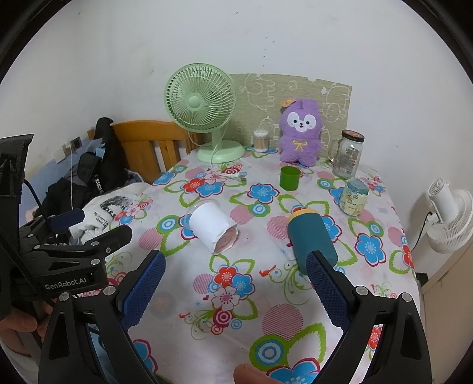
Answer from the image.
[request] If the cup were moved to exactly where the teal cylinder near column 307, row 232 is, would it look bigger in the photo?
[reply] yes
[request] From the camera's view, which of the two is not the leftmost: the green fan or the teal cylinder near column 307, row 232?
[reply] the teal cylinder
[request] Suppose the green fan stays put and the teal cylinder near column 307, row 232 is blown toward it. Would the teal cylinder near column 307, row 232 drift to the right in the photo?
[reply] no
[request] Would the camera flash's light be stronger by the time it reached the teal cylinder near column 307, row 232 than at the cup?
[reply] yes
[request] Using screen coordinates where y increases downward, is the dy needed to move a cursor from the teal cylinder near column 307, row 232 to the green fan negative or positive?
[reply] negative
